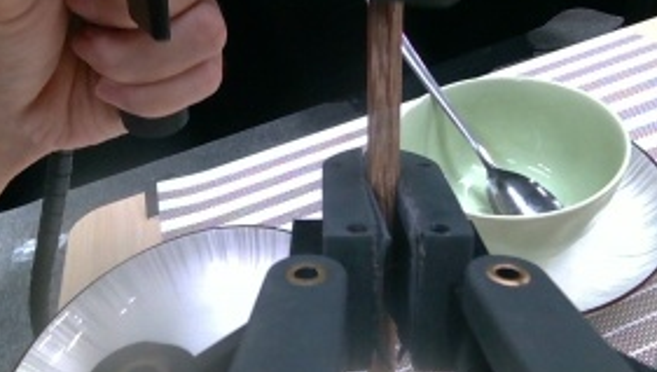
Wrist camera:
**Question:** What's the camera's distance to the metal spoon at pixel 489,167?
**Answer:** 29.9 centimetres

**Question:** Report the depth value at point 94,132.
**Answer:** 20.3 centimetres

**Question:** Please report the distance between the lens and point 5,349.
**Answer:** 117.9 centimetres

**Question:** Give the depth of point 8,87 relative to the camera.
**Answer:** 17.3 centimetres

**Question:** Quick one: point 17,267 or point 8,167, which is farther out from the camera?
**Answer:** point 17,267

**Question:** If you stretched a string from the metal spoon at pixel 489,167 straight to point 8,167, how long would it be?
**Answer:** 24.5 centimetres

**Question:** Who's closer to the camera, point 5,237 or point 12,94?
**Answer:** point 12,94

